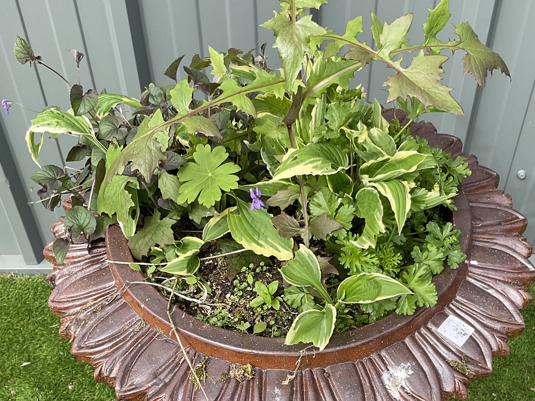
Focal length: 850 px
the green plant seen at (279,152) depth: 98.5 cm
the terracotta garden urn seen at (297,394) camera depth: 89.6 cm
